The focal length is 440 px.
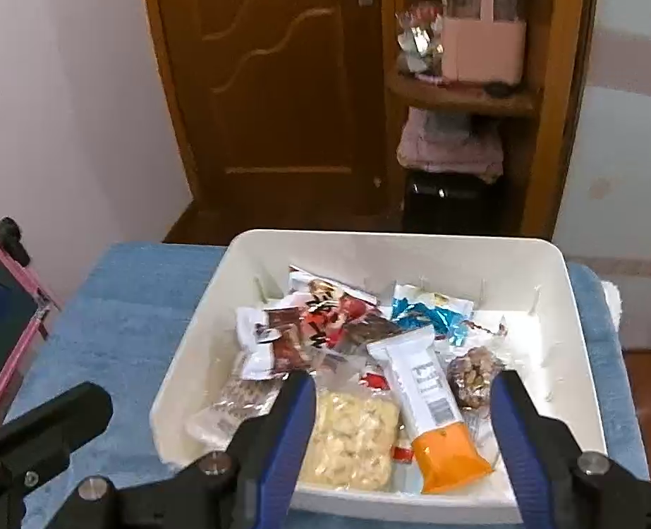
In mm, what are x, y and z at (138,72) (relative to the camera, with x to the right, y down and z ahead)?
(-690, -668, 1328)

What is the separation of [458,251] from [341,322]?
127 millimetres

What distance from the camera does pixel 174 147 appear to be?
1629 millimetres

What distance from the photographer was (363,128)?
1.455 metres

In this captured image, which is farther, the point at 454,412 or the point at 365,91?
the point at 365,91

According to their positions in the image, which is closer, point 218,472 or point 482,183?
point 218,472

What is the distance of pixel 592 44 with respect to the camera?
0.565 metres

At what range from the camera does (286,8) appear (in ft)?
4.004

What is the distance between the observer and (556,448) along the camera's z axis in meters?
0.077

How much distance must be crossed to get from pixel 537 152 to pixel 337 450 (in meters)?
0.683

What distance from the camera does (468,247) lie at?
382 millimetres

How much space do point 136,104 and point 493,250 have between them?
1404 millimetres

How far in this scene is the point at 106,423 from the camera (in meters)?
0.116

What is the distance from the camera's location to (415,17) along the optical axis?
104.7 centimetres

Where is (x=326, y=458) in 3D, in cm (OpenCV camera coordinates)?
(-0.3, 12.5, 26.1)

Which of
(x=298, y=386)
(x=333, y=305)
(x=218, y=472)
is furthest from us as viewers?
(x=333, y=305)

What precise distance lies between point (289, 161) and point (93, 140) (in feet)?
2.431

